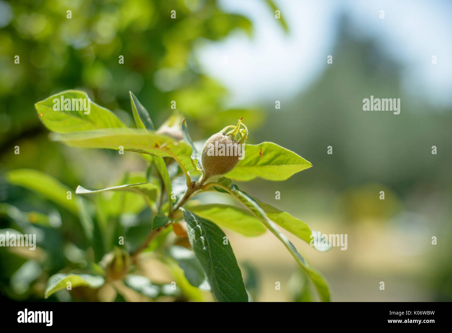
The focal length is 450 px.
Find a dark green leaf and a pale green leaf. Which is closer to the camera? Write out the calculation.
Dark green leaf: pixel (215, 258), depth ~ 19.5 cm
Pale green leaf: pixel (129, 142), depth ~ 16.7 cm
Compare the depths: 16.7 < 19.5
Closer: pale green leaf
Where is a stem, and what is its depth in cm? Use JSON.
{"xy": [171, 214], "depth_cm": 22.1}
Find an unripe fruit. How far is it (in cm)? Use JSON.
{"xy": [224, 150], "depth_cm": 19.8}
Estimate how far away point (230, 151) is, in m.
0.199
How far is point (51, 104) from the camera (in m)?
0.199
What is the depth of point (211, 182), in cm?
21.5
